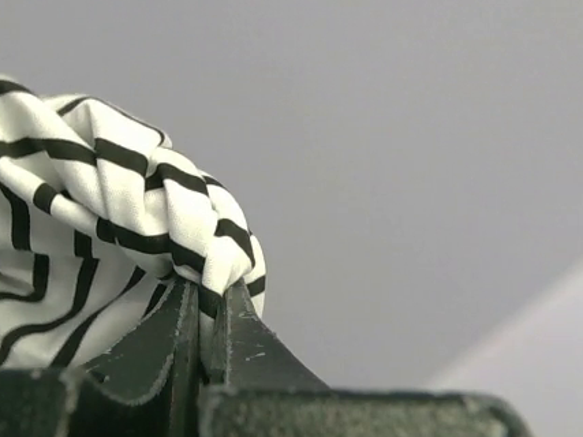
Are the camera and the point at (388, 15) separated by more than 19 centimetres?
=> yep
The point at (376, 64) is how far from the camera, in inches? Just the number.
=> 17.7
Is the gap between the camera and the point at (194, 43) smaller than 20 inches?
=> yep
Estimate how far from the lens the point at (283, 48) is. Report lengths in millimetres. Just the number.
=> 403
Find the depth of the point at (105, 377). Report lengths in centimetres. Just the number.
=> 7.4
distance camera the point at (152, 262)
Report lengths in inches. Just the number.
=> 5.5
